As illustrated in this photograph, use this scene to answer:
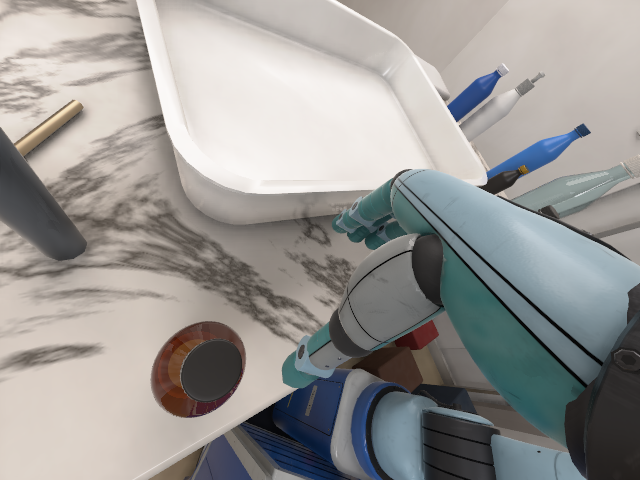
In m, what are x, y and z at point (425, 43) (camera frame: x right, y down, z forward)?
(0.609, -1.134, 1.347)

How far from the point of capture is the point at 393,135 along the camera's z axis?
579 millimetres

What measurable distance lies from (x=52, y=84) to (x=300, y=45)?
0.459 metres

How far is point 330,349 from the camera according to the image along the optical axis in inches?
4.75

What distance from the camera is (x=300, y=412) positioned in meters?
0.693

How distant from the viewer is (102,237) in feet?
0.719

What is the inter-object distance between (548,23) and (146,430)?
1.676 m

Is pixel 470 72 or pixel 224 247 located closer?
pixel 224 247

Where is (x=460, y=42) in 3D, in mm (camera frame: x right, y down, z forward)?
(728, -1024, 1210)

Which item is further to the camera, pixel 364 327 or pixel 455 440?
pixel 455 440

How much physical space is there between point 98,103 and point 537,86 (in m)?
1.490

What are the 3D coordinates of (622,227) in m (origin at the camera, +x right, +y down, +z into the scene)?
(1.091, -0.045, 0.842)

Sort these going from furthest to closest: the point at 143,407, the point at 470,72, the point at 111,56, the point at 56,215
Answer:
the point at 470,72 → the point at 111,56 → the point at 143,407 → the point at 56,215

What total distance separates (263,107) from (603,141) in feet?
4.209

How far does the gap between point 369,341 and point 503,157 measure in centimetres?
142.4

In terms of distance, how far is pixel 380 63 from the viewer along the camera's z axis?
0.659 metres

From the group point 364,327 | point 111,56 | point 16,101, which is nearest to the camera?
point 364,327

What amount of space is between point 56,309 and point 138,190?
0.127 m

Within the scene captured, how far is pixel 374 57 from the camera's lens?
63.7 centimetres

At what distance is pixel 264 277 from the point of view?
28.1 cm

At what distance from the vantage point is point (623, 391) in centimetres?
3.8

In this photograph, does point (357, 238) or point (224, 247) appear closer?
point (357, 238)

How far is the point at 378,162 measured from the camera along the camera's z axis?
0.495 m
